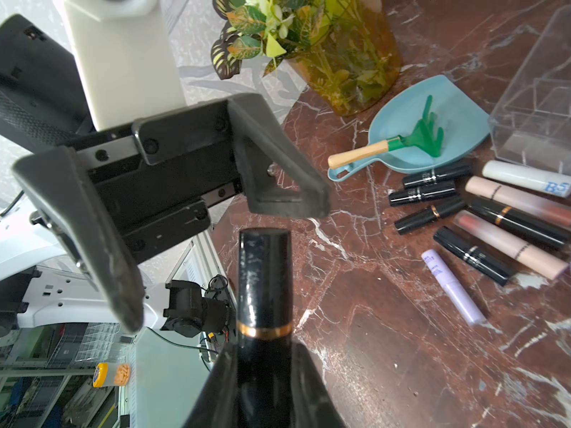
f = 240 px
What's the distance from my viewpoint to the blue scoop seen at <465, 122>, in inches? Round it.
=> Around 14 in
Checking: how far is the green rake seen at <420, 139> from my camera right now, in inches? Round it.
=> Around 15 in
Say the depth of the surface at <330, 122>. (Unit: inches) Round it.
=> Around 21 in
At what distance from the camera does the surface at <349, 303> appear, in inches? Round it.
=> Around 14 in
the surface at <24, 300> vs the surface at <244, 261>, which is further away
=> The surface at <24, 300>
